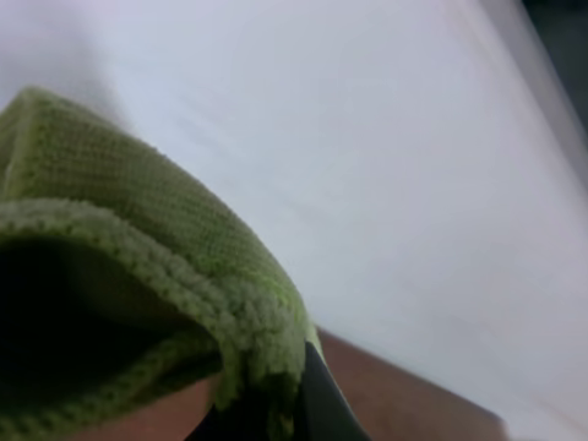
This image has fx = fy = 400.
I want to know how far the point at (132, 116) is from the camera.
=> roughly 33.2 centimeters
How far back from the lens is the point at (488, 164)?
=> roughly 37.3 centimeters
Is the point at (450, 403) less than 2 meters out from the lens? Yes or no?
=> yes
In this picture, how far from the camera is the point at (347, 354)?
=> roughly 62.5 centimeters
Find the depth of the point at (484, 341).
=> roughly 64.4 centimeters
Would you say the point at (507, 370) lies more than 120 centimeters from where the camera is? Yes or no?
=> no
